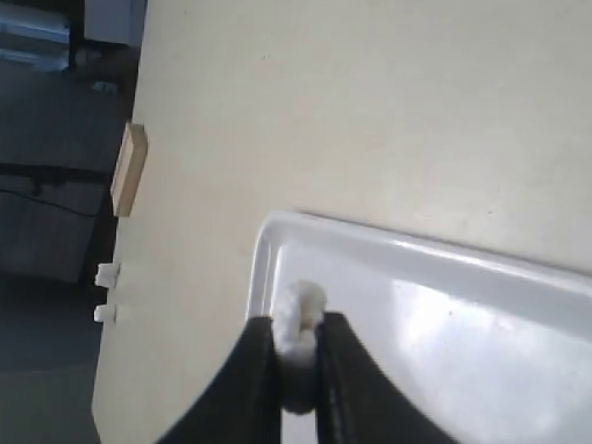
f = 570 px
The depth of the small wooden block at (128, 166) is 71.0 centimetres.
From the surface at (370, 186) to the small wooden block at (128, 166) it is 49.9 centimetres.
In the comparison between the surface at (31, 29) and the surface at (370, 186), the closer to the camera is the surface at (370, 186).
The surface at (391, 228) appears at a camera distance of 26.0 centimetres.
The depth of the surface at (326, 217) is 31.2 centimetres.
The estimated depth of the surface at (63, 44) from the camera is 202.1 centimetres.
